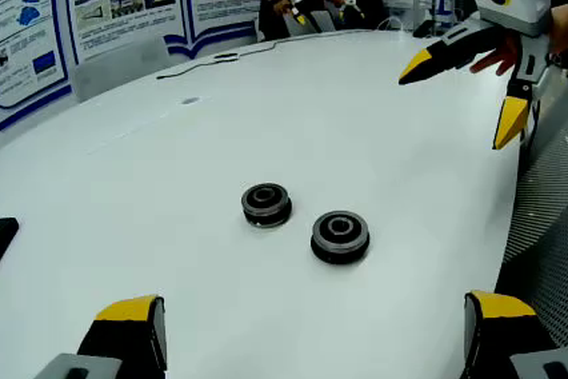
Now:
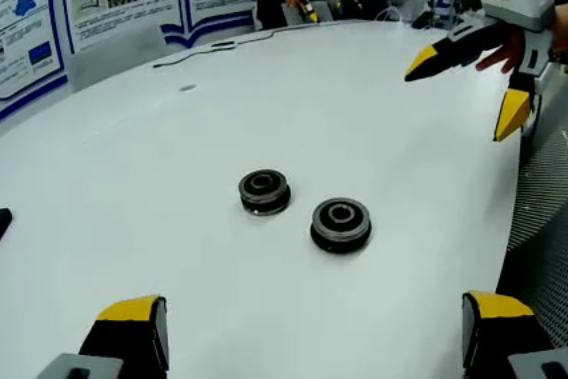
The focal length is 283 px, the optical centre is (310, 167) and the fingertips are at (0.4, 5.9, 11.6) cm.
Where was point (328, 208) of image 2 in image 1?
[328, 221]
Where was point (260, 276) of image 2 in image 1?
[262, 287]
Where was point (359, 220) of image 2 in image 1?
[357, 232]
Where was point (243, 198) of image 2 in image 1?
[245, 211]
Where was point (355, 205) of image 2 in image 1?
[353, 217]
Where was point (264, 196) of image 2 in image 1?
[266, 209]
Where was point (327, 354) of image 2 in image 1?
[327, 361]
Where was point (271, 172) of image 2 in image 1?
[273, 186]
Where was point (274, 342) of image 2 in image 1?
[274, 349]
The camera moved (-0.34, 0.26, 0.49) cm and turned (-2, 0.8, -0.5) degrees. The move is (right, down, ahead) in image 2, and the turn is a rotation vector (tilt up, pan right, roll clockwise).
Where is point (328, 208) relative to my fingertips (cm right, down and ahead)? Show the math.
Match in image 1: (328, 221)
Lens distortion: small
With the camera's turn undone = (328, 221) rotated by (2, -0.8, 0.5) degrees = (324, 211)
Disparity in x = 324 - 328 = -4 px, too small to triangulate
Depth ~ 21.0 cm
Right of the camera = (x - centre x) * depth / focal length = (328 - 310) * 21.0 / 283 = 1.3 cm
Down from the camera = (y - centre y) * depth / focal length = (208 - 167) * 21.0 / 283 = 3.0 cm
Offset = (right, down, depth) - fingertips = (1.3, 3.0, 21.0) - (0.4, 5.9, 11.6) = (0.9, -2.9, 9.4) cm
Between the fingers? no
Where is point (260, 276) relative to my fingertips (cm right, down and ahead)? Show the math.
Match in image 1: (262, 287)
Lens distortion: small
With the camera's turn undone = (262, 287) rotated by (2, -0.8, 0.5) degrees = (258, 275)
Disparity in x = 258 - 260 = -2 px, too small to triangulate
Depth ~ 18.2 cm
Right of the camera ~ -3.4 cm
Down from the camera ~ 7.5 cm
Offset = (right, down, depth) - fingertips = (-3.4, 7.5, 18.2) - (0.4, 5.9, 11.6) = (-3.8, 1.6, 6.6) cm
Between the fingers? no
